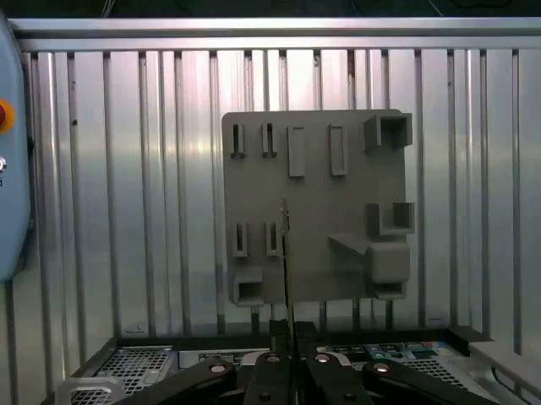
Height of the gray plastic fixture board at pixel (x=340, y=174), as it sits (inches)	5.7
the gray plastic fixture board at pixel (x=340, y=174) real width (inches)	7.8
